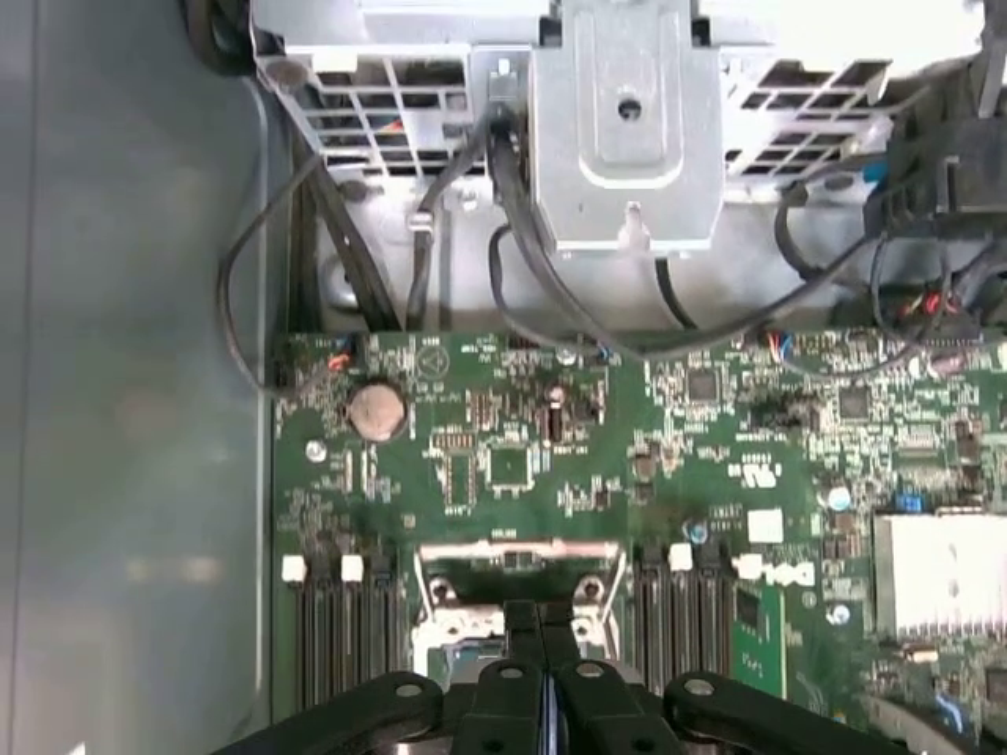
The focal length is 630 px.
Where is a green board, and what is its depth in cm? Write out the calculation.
Location: (520, 444)
Edges: (276, 523), (873, 533)
Size in pixels = √((873 − 276)² + (533 − 523)²) = 597 px
Real size ≈ 22.5 cm
Distance from the camera = focal length × real size ÷ size in pixels = 630 × 22.5 ÷ 597 = 23.7 cm
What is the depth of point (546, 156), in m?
0.157
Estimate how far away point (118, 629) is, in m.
0.141
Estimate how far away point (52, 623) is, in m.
0.119
